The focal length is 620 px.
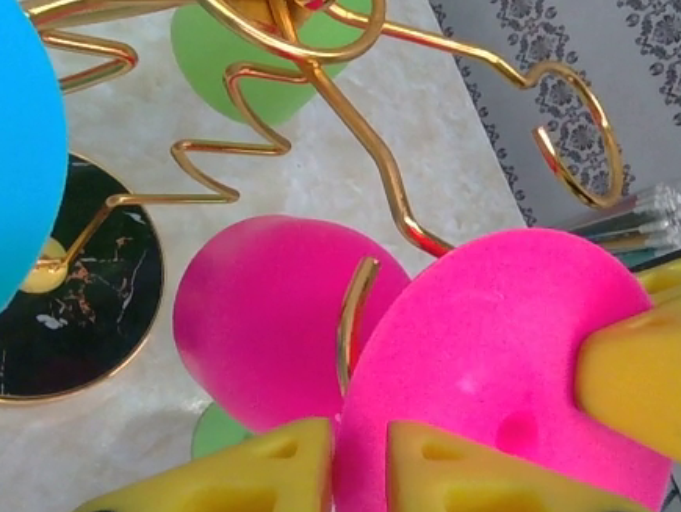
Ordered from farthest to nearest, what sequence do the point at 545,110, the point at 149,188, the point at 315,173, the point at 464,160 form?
1. the point at 545,110
2. the point at 464,160
3. the point at 315,173
4. the point at 149,188

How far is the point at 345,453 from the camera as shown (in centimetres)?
9.7

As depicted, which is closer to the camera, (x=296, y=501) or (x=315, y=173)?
(x=296, y=501)

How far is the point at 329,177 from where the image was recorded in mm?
541

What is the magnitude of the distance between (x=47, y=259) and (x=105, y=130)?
0.369 feet

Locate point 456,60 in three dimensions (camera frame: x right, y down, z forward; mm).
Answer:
(149, -252, 776)

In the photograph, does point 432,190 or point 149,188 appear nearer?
point 149,188

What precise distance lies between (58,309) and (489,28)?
62.3 cm

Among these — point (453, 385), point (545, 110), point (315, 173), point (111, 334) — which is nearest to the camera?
point (453, 385)

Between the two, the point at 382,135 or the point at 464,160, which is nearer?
the point at 382,135

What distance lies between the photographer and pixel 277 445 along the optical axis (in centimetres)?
8.2

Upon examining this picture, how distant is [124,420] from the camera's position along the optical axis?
37.6 cm

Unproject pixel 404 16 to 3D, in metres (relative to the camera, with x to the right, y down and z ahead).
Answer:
(0.074, -0.275, 0.692)

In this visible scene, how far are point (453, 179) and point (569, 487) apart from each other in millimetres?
596

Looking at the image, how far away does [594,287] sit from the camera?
11.5 centimetres

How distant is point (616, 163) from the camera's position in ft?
0.655

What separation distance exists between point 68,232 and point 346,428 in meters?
0.320

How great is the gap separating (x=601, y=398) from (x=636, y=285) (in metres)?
0.023

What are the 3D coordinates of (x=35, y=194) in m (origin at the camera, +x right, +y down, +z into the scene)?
(-0.038, -0.008, 0.077)

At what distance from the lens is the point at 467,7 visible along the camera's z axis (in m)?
0.777

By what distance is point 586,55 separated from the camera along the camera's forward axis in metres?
0.681

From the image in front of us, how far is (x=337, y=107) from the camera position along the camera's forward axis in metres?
0.135

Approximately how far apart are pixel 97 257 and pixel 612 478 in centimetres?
32.7
